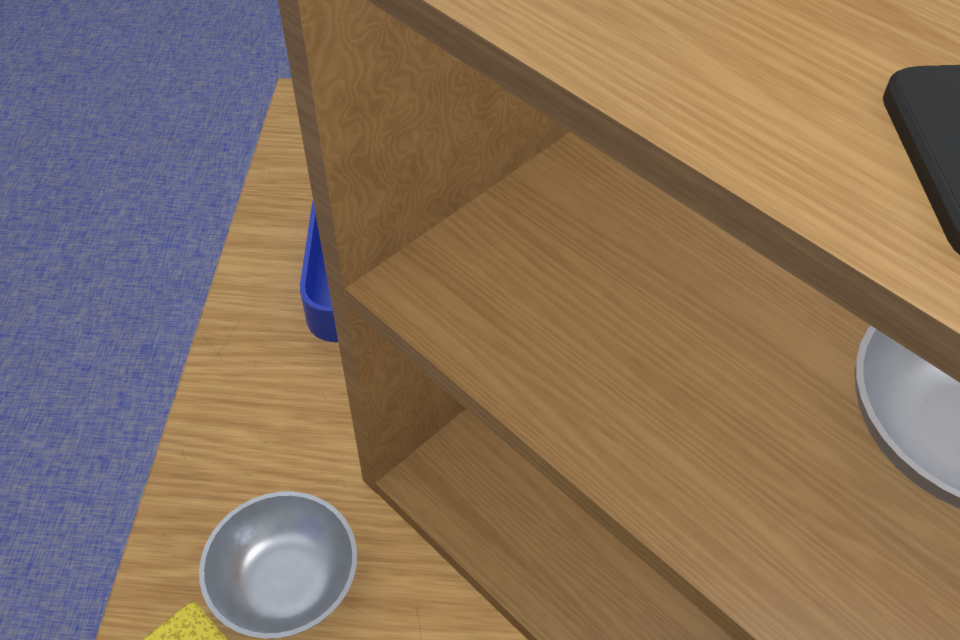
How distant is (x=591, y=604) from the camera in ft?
1.969

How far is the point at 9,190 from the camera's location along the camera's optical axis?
5.715ft

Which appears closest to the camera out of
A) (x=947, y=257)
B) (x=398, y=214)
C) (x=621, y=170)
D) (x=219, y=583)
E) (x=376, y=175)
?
(x=947, y=257)

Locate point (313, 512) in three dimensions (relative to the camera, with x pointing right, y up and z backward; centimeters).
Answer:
(-10.6, -12.3, -63.0)

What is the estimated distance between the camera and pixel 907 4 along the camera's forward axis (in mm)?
308

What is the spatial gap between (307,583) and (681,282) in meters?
0.302

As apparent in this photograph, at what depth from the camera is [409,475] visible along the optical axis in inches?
25.76

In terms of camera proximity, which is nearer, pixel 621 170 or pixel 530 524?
pixel 621 170

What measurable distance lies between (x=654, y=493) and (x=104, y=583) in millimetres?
1072

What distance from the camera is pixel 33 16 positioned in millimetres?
2058

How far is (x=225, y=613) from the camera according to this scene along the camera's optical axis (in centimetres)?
58.8

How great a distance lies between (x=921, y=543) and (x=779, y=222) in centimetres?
22.6

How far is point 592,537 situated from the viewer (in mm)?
628

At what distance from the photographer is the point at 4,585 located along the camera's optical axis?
1292 millimetres

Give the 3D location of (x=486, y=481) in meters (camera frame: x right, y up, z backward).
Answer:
(0.004, -0.106, -0.652)

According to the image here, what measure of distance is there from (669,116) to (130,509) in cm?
125.1

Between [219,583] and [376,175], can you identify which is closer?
[376,175]

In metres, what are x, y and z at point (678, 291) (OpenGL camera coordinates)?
(0.099, 0.014, -0.495)

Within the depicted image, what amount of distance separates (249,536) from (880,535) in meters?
0.384

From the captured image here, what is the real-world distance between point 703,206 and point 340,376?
486 mm

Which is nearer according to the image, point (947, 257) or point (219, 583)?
point (947, 257)

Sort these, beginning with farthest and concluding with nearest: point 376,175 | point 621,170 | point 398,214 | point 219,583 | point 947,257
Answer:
point 219,583
point 621,170
point 398,214
point 376,175
point 947,257

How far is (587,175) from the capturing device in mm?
546
